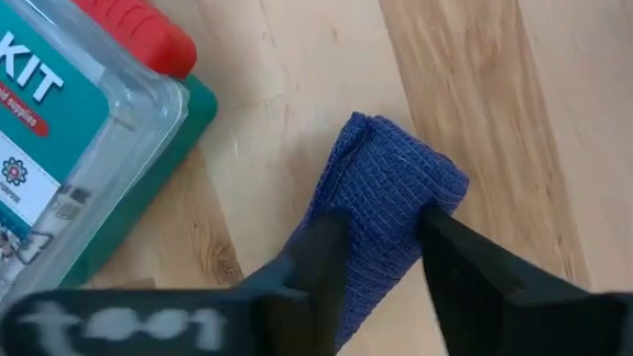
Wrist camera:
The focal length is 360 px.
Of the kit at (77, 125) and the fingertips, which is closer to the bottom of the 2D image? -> the fingertips
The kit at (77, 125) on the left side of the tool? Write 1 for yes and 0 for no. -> 1
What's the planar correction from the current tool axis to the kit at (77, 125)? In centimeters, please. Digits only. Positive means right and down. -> -9.5, -2.9
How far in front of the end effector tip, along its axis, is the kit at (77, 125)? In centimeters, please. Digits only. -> 0.8
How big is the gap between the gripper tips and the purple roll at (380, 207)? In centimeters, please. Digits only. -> 0.6
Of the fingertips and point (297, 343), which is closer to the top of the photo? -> the fingertips
